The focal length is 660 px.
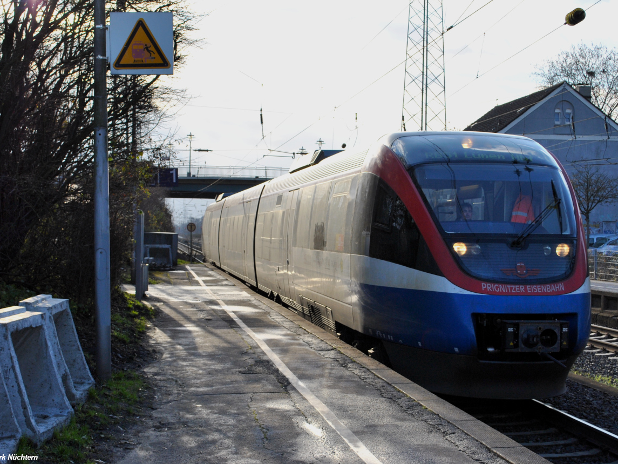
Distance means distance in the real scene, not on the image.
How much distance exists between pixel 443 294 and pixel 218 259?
914 inches

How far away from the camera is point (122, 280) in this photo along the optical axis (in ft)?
49.6

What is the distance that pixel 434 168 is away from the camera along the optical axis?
777 centimetres

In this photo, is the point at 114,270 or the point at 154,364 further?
the point at 114,270

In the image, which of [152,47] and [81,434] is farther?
[152,47]

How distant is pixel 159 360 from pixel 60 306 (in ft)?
8.91

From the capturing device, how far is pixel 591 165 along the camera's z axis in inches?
1600

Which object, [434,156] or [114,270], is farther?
[114,270]

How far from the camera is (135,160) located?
11.8m

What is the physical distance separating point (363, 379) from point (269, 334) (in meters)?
3.59

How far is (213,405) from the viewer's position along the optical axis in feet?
20.4

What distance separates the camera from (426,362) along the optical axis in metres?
7.28

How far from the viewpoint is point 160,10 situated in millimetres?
11089

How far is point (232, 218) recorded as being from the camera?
24.1 metres

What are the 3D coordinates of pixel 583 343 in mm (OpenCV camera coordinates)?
(2968, 1201, 7065)

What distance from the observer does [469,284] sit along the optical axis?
271 inches

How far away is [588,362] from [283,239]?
21.1 ft

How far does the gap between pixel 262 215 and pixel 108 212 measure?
10.7m

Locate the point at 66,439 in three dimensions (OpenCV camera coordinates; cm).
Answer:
(-174, 149, 475)

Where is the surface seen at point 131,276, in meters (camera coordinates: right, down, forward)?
(-4.94, 1.23, 18.46)

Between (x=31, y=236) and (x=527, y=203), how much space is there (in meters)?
6.99

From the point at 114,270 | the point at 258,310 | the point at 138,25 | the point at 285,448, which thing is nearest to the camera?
the point at 285,448

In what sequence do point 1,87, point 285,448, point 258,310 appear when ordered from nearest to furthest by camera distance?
point 285,448 → point 1,87 → point 258,310
